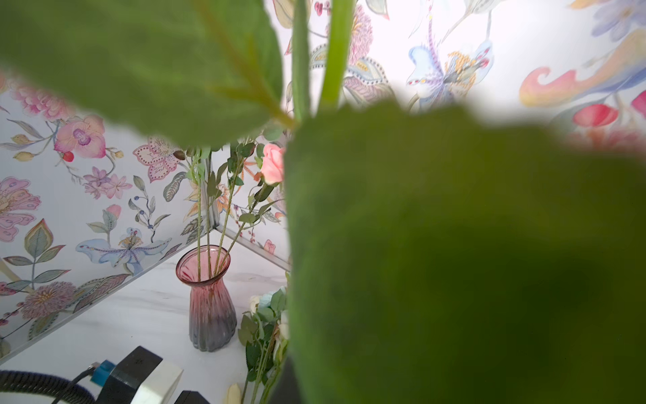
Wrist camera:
[request] For this image, determine the depth of the point at <367, 28>. Give it in inches. Tell me briefly.
[reply] About 16.8 in.
[request] what is distance between the point at <367, 28> and the point at <154, 163>
Give it in inches. Tell me briefly.
[reply] Looks like 26.3 in.
[request] Quick one: depth of the point at <495, 90>, in inches? Tell me briefly.
[reply] About 14.5 in from the camera.
[request] Which is the more faraway one, the point at <382, 51> or the point at <99, 337>? Tell me briefly.
[reply] The point at <99, 337>, I'd say.
[request] Ranking the point at <465, 83> and the point at <82, 211> by distance from the camera, which comes out farther? Answer in a sentence.
[reply] The point at <82, 211> is further.
[request] Give the depth of the point at <154, 163> relative to the camera. Give it in inches. Answer in a sentence.
[reply] The depth is 26.7 in.
